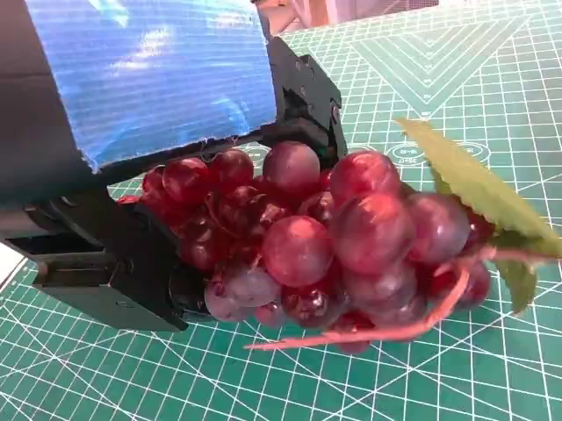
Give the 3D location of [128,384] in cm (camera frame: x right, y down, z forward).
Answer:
(-6.0, 6.8, 13.4)

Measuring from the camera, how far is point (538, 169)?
14.5 cm

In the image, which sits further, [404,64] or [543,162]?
[404,64]

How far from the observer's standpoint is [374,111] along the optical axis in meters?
0.20

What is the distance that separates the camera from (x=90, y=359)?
0.15 meters

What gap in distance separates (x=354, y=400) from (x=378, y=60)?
0.22m

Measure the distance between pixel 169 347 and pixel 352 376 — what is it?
7.4 centimetres

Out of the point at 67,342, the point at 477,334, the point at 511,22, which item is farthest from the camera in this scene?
the point at 511,22

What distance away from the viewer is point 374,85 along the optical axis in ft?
0.74

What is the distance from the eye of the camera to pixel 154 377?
13.3cm

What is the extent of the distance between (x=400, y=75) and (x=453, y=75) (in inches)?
1.25

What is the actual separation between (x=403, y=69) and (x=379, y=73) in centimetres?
1.5

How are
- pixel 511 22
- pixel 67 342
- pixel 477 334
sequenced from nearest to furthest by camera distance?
pixel 477 334, pixel 67 342, pixel 511 22

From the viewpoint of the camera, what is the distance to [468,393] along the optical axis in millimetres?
101

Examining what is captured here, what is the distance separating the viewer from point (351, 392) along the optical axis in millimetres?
110

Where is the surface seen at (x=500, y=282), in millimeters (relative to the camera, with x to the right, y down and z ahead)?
(77, 24, 119)

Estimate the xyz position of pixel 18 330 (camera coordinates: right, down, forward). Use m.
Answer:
(-0.130, 0.059, 0.170)

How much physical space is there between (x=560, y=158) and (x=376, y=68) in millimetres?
131

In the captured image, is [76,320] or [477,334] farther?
[76,320]

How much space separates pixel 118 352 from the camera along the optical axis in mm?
145

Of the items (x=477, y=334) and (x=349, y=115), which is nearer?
(x=477, y=334)

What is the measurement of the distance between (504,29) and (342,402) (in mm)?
250

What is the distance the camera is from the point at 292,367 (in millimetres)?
121
